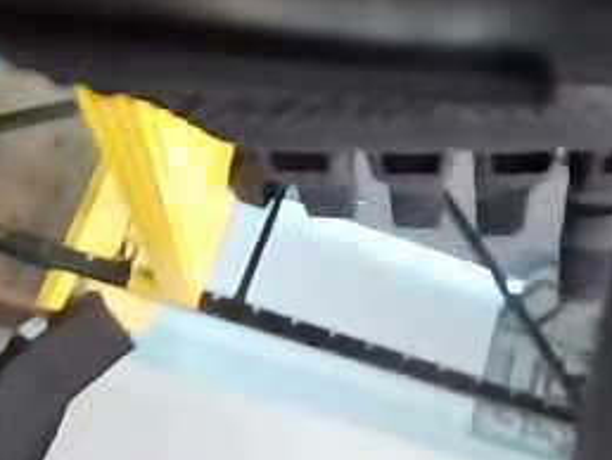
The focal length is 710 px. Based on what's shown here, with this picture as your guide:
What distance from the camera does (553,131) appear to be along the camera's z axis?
0.230 feet

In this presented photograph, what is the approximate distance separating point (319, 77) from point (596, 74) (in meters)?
0.02

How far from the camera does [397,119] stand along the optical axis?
0.232 feet

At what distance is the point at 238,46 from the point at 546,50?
0.02m

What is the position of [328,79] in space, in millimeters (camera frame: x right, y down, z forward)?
(2, -12, 60)

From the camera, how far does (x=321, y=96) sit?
65mm

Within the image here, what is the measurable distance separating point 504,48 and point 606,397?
2.9cm

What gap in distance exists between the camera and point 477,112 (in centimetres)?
6.5

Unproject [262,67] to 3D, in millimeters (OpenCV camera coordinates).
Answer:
(-3, -13, 59)

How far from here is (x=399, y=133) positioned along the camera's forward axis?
0.08 meters

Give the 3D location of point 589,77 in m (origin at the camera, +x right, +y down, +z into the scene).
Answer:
(0.022, -0.012, 0.054)

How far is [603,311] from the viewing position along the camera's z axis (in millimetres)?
58

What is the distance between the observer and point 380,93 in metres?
0.06

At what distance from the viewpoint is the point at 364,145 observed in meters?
0.09

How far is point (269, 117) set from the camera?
7.3cm
